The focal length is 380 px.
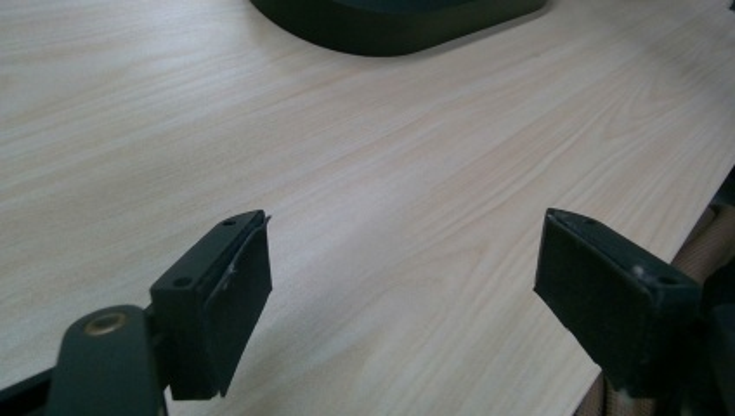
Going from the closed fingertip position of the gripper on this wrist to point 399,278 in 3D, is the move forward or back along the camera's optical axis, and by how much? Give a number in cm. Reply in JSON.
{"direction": "forward", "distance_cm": 4.5}

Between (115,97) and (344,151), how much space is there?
0.106 m

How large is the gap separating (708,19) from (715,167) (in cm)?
25.3

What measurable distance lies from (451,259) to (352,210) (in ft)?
0.162

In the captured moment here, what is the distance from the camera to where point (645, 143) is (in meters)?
0.254

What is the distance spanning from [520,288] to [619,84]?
0.215 meters

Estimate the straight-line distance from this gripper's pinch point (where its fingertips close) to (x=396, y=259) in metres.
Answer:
0.051

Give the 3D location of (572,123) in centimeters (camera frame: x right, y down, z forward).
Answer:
(13.4, -5.5, 24.4)

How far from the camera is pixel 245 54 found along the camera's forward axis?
20.3cm

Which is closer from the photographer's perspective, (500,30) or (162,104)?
(162,104)

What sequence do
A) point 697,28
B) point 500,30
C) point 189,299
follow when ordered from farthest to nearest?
point 697,28 → point 500,30 → point 189,299

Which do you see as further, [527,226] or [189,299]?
[527,226]

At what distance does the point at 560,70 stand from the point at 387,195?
0.621 ft

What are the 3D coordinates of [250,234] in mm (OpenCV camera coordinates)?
(-27, 6, 86)

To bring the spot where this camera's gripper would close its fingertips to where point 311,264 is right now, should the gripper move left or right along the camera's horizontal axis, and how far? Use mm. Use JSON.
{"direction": "left", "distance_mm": 32}

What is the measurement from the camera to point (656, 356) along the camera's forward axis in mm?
68

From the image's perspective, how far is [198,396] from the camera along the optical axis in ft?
0.223

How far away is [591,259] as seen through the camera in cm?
7.9

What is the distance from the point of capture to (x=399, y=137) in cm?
20.0

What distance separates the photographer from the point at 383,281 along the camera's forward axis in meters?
0.156

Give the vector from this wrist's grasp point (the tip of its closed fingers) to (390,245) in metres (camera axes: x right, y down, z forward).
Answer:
(0.001, 0.009, 0.052)

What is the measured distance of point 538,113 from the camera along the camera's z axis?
241 millimetres

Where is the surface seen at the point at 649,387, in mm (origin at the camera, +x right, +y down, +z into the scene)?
(53, 33, 70)

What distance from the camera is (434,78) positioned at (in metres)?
0.233

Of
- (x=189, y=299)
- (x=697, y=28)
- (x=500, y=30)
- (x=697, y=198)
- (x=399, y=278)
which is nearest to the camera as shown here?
(x=189, y=299)

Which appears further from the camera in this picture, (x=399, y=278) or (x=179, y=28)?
(x=179, y=28)
